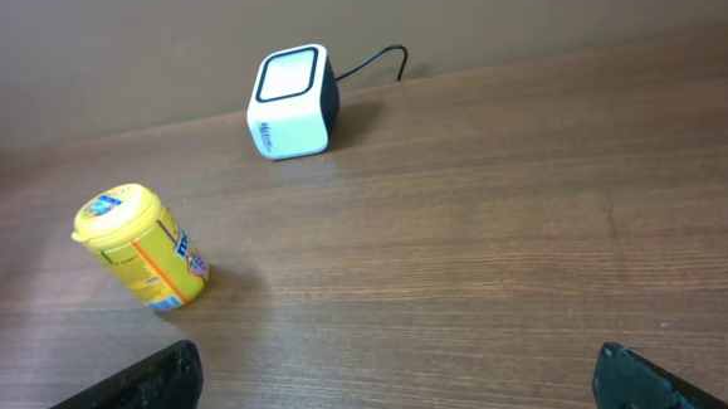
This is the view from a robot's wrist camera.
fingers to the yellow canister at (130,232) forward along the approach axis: 172mm
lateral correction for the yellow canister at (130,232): Left
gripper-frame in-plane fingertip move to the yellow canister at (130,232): Left: 184mm; down: 56mm
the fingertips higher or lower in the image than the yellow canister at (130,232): Lower
